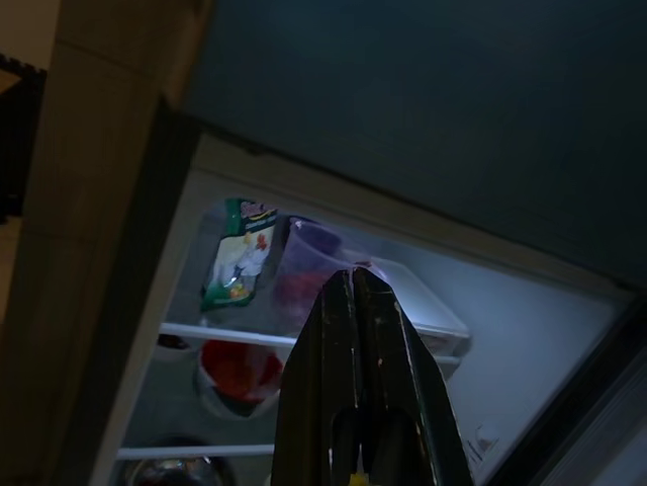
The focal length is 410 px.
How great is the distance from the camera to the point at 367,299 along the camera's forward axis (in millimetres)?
84

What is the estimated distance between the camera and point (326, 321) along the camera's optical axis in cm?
7.7

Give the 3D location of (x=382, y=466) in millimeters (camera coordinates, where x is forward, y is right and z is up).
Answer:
(62, 9, -35)

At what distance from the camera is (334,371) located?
0.07m

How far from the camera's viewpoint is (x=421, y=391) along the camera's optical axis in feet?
0.23

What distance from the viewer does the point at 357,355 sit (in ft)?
0.24

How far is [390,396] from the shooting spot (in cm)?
6.9

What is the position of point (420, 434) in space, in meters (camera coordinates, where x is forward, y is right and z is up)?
(0.063, 0.015, -0.030)

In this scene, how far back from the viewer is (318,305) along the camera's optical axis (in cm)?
8.0

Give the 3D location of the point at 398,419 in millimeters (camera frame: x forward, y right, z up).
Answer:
(67, 13, -29)

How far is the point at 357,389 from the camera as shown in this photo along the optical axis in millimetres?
69

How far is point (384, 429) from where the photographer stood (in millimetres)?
67
